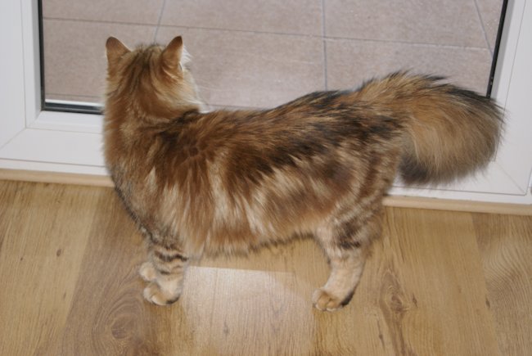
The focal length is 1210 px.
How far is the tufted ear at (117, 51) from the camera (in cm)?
159.7
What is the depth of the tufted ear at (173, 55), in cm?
157.4
